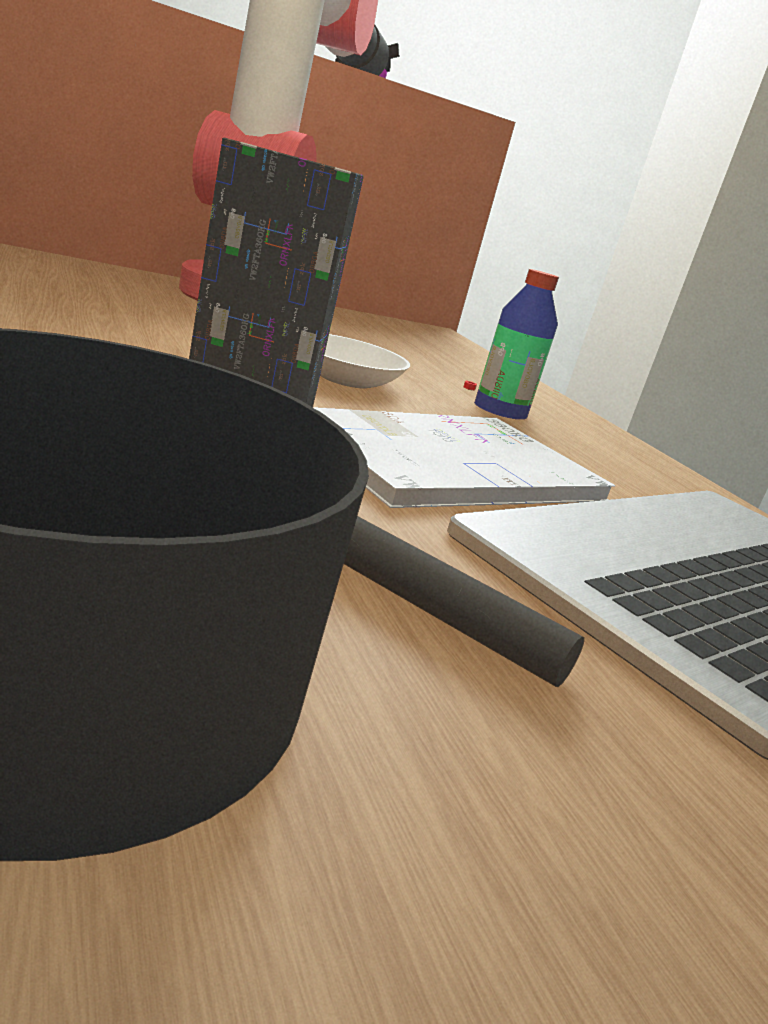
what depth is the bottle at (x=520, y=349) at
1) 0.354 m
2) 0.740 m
2) 0.740 m
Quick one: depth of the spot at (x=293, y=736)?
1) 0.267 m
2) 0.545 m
1) 0.267 m
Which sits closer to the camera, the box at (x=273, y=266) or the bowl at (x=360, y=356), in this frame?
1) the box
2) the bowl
1) the box
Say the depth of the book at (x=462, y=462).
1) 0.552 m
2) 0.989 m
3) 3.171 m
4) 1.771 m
1) 0.552 m
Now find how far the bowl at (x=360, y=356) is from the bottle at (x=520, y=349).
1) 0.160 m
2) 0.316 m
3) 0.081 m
1) 0.160 m
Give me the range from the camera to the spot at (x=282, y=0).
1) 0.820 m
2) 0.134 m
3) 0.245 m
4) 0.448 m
1) 0.820 m
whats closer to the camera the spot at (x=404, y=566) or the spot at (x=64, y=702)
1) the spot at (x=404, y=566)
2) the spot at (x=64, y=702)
2) the spot at (x=64, y=702)
